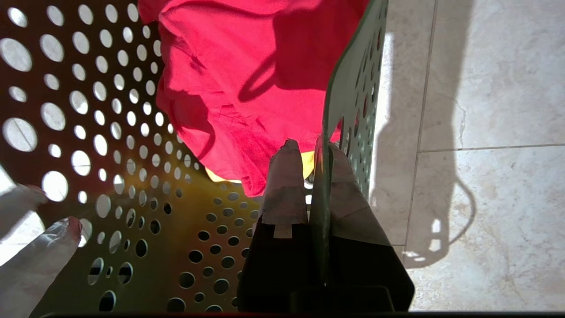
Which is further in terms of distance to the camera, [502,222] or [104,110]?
[502,222]

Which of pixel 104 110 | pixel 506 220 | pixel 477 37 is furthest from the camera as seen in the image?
pixel 506 220

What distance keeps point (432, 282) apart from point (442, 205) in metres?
0.199

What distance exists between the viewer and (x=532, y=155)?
412 millimetres

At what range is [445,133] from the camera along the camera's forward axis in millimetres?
413

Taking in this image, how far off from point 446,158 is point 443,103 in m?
0.089

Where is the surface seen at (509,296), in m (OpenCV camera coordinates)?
(0.457, 0.274, 0.561)

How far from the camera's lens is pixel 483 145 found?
414 mm

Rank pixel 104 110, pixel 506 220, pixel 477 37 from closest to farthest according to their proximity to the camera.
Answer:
pixel 104 110, pixel 477 37, pixel 506 220

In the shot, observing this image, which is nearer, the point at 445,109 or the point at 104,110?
the point at 104,110

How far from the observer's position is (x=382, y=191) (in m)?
0.476

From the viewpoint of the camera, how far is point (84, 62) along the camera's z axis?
6.80 inches

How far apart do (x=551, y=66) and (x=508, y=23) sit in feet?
0.277

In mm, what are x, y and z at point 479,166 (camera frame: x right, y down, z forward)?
(304, 11, 432)

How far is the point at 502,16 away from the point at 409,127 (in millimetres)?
167

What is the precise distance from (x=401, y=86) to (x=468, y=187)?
208mm

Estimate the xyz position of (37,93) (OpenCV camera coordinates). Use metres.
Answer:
(-0.129, -0.035, 0.149)

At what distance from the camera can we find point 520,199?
453mm

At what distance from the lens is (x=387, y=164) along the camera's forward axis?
450 mm

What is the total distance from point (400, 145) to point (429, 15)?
0.178 metres

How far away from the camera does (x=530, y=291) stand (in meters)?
0.548

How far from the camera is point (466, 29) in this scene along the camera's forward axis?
0.344 meters
